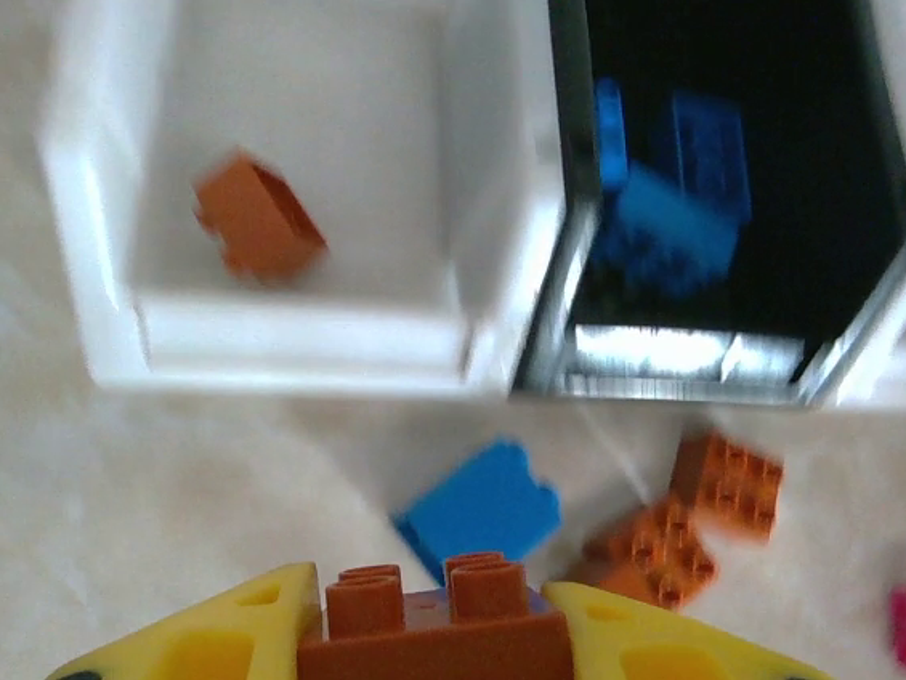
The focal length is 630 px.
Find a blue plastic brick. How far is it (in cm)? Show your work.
Location: (699, 135)
Opposite edges: (655, 157), (746, 157)
Apparent size = 746 - 655 = 91 px
Real size ≈ 3.7 cm
Distance from the camera = focal length · real size / apparent size = 630 · 3.7 / 91 = 25.6 cm
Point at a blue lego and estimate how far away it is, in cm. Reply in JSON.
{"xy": [608, 93], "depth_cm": 22.1}
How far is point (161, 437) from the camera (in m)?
0.200
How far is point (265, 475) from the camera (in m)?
0.205
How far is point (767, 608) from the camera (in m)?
0.237
